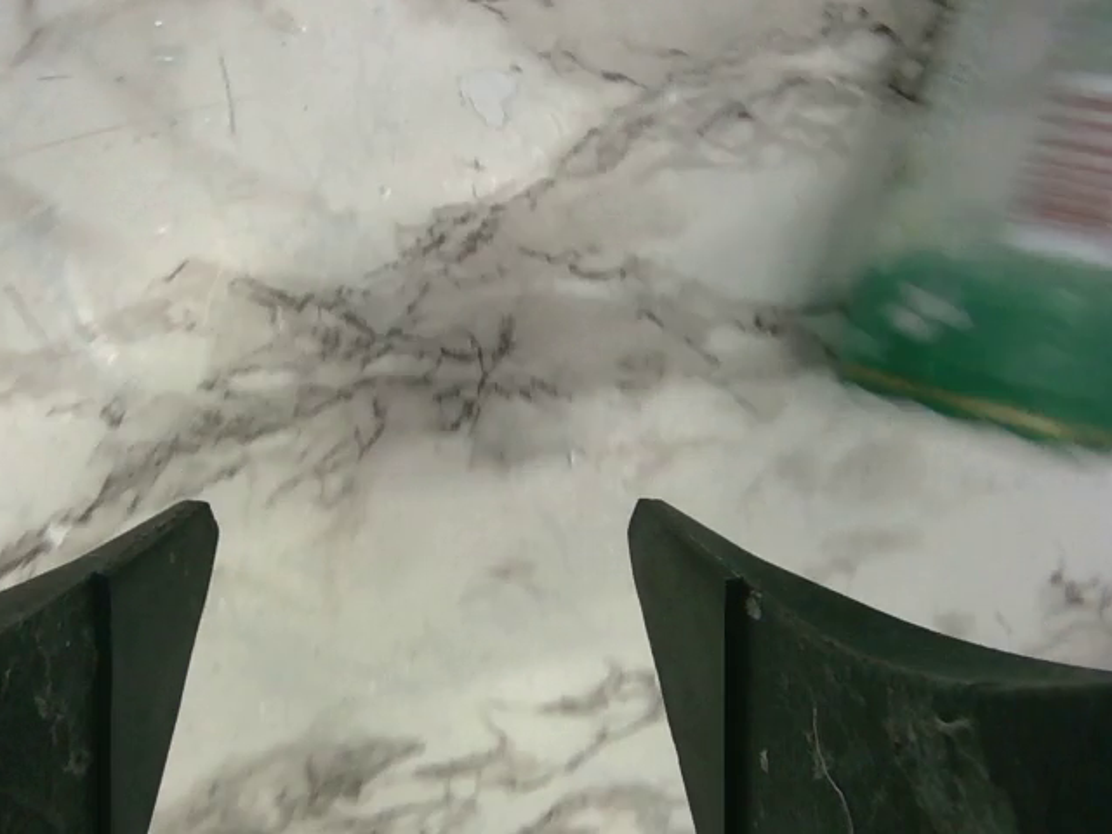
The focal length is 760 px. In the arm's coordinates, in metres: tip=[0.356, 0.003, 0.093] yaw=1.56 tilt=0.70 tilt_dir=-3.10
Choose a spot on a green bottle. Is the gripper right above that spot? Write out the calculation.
Green bottle: at (1017, 296)
Going straight down, the gripper lands at: (436, 443)
Gap right in the image ≈ 0.165 m
Gap up in the image ≈ 0.041 m
Image right, in the arm's axes = (cos(yaw), sin(yaw)) = (cos(1.56), sin(1.56)) = (0.011, 1.000)
Image up, in the arm's axes = (-sin(yaw), cos(yaw)) = (-1.000, 0.011)
Move = gap right × image right + gap up × image up = 0.165 × (0.011, 1.000) + 0.041 × (-1.000, 0.011) = (-0.039, 0.165) m
New position = tip + move = (0.356, 0.003) + (-0.039, 0.165) = (0.317, 0.168) m
Length of the move = √((-0.039)² + 0.165²) = 0.170 m
Lined up (within 0.02 m)? 0.170 ≥ 0.02, so no
